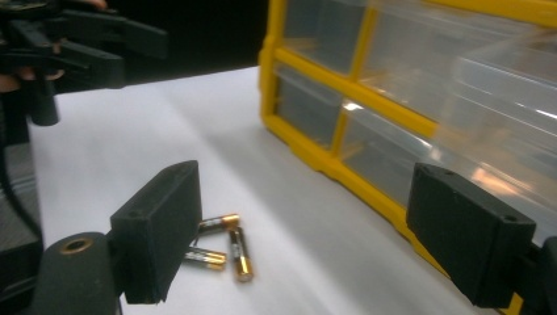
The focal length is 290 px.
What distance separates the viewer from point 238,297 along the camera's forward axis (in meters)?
0.223

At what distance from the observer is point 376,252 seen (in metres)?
0.271

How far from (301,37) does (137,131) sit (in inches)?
9.77

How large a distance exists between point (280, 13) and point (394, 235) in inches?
10.95

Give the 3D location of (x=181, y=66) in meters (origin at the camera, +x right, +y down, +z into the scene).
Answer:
(-0.182, -0.173, 0.541)

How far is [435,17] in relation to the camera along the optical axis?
0.206m

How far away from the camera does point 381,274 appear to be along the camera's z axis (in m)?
0.252

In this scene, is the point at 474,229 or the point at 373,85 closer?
the point at 474,229

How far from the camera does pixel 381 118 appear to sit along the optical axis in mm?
267

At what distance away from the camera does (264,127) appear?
43.0cm

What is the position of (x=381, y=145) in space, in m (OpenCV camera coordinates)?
(0.105, -0.013, 0.288)

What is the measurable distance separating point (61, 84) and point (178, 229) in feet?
1.649

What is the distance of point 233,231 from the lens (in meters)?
0.260

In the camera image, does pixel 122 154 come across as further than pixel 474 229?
Yes

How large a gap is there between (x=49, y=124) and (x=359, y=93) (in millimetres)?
301

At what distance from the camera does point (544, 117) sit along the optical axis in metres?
0.096

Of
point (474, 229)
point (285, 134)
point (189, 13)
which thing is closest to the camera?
point (474, 229)

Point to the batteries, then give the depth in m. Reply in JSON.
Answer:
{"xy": [241, 253], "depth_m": 0.241}
